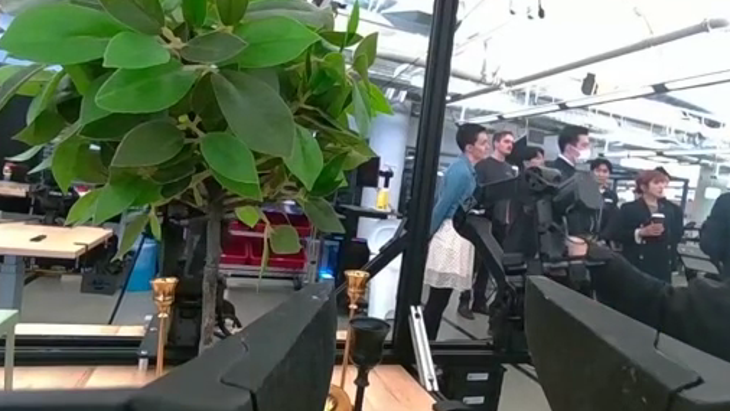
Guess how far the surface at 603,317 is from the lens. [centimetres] Somewhere near 7.7cm.
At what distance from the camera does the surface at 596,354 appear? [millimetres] Around 73mm.
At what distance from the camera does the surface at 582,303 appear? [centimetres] It's 8.4cm away.
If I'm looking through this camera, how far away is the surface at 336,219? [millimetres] I'd estimate 323mm.
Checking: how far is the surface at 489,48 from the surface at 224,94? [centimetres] I'd say 455.0cm.
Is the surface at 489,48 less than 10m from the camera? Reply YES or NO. YES
